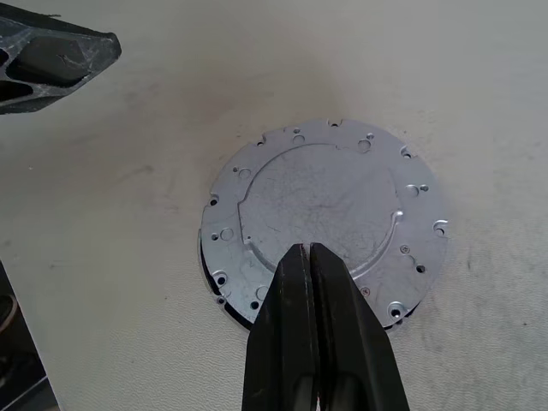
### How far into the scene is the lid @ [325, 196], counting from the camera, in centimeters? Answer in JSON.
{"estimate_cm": 13.1}

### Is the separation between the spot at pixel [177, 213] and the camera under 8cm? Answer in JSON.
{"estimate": false}

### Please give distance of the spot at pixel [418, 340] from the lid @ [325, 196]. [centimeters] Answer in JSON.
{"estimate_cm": 7.0}

